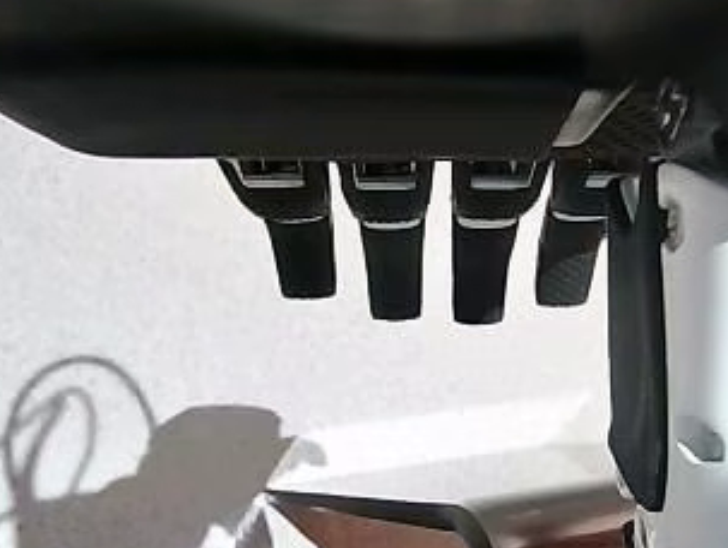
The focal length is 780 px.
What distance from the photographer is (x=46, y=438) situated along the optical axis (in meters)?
0.55

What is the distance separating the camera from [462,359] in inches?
26.23

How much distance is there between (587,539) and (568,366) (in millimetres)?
482

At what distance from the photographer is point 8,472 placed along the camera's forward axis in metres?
0.54

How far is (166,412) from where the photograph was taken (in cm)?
58.0

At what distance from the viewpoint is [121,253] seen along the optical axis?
0.62 meters

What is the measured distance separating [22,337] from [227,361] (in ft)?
0.46

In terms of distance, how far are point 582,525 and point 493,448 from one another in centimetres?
42.2

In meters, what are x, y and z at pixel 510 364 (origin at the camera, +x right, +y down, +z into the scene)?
(0.131, 0.080, 0.679)

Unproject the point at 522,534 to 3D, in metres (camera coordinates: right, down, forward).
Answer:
(0.047, 0.078, 0.223)

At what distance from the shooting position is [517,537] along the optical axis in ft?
0.73

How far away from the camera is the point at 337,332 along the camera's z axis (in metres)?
0.64

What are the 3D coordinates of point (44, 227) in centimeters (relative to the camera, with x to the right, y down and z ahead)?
(-23.2, -3.2, 60.8)

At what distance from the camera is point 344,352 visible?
25.09 inches

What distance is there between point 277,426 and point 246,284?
0.12 m

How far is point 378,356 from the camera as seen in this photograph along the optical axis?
0.64m

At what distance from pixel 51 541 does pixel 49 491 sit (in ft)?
0.11

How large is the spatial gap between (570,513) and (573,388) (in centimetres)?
47.1
